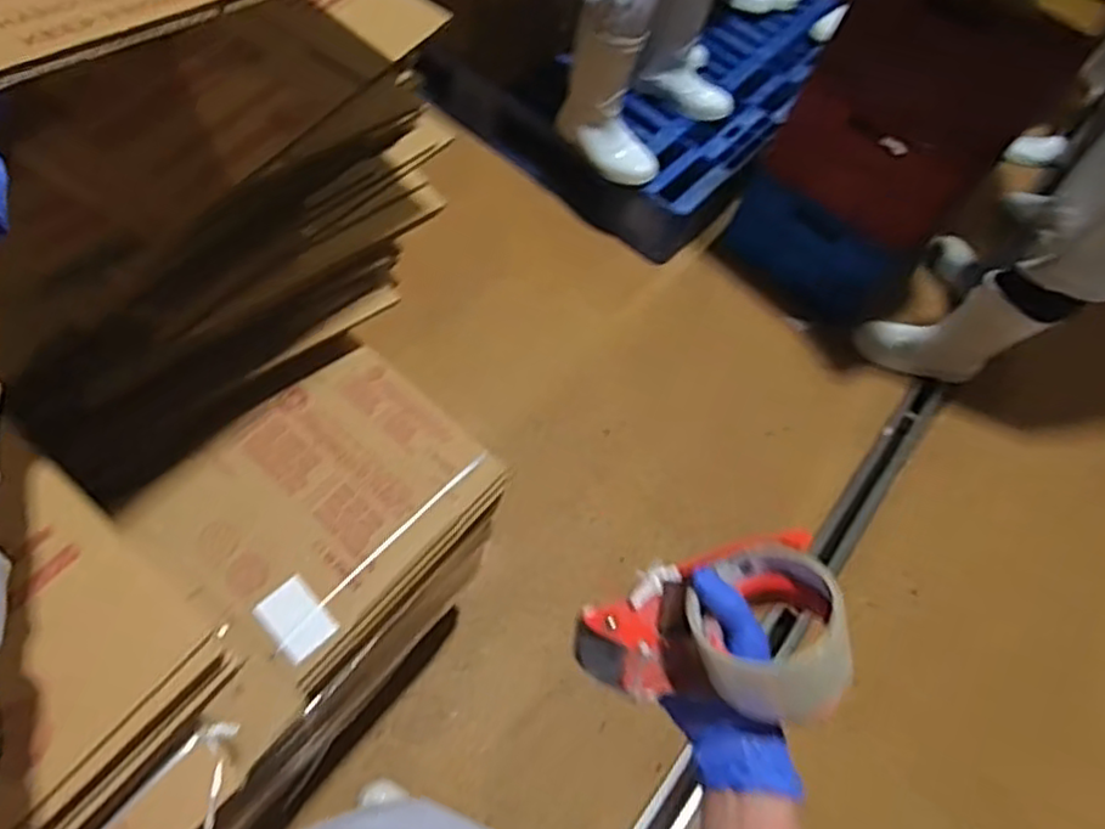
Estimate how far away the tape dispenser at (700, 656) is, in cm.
45.9
